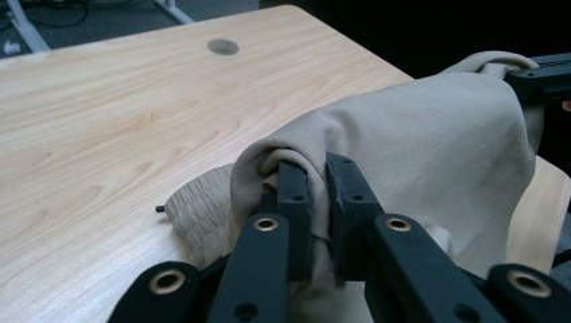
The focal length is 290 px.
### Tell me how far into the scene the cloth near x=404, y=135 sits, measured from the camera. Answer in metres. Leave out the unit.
0.131

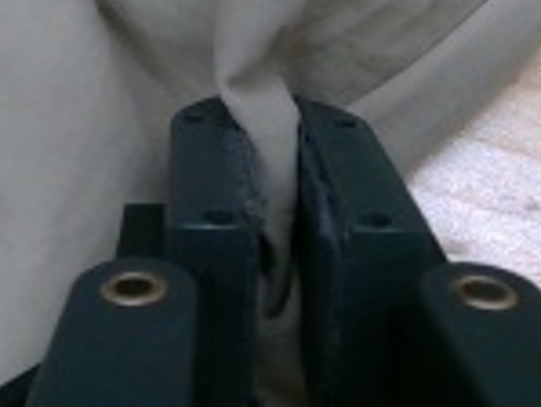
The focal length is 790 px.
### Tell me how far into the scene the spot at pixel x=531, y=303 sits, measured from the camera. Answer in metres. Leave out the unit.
0.071

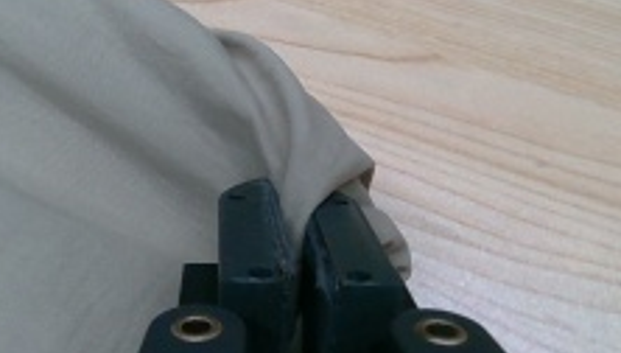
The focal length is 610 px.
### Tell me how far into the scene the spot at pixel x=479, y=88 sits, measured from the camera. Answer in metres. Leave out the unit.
0.180

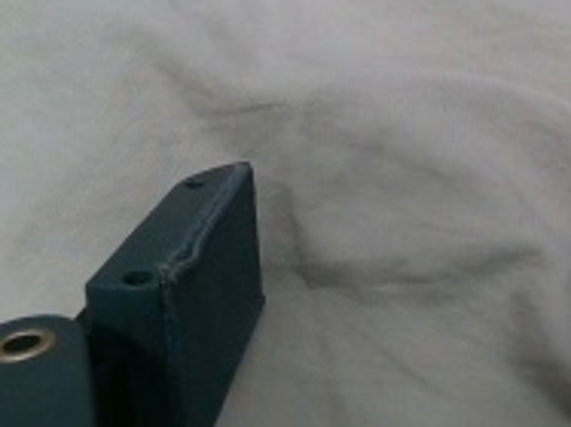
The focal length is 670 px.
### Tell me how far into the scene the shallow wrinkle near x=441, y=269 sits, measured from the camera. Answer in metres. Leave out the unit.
0.110

